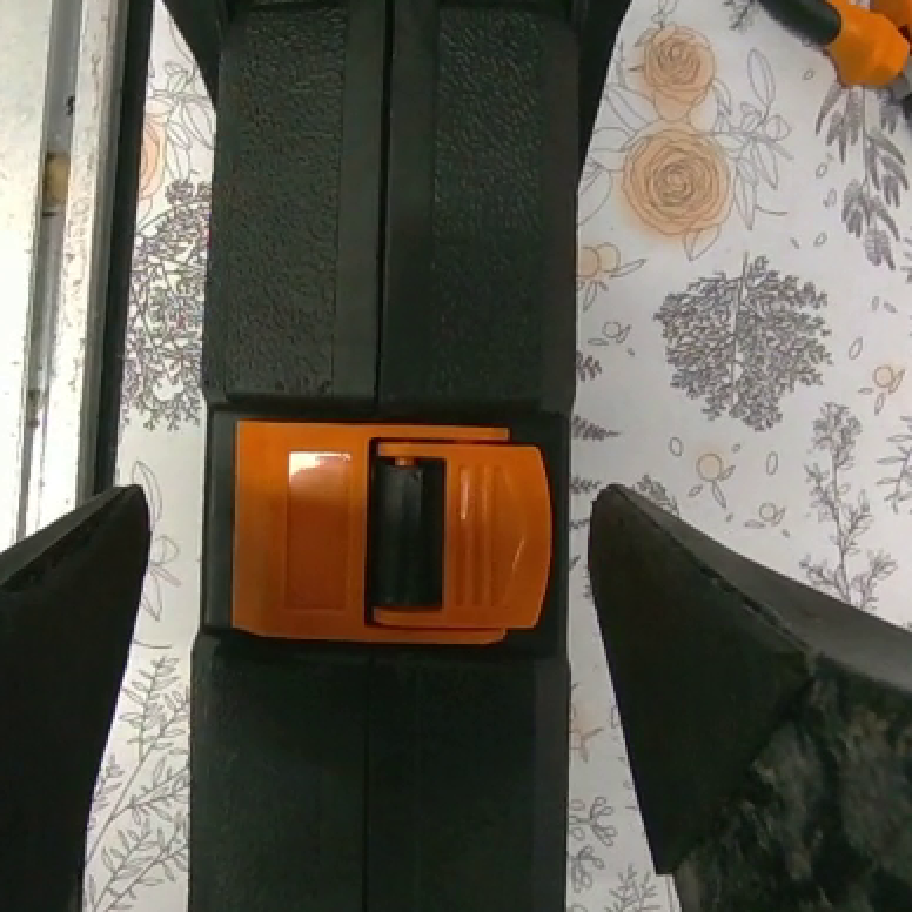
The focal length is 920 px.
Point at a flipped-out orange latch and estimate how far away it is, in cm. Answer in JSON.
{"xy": [306, 475], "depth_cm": 15.5}
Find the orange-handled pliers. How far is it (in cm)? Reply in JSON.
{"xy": [882, 45], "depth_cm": 30.6}
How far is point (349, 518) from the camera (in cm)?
15.2
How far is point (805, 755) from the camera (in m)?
0.075
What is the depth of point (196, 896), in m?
0.154
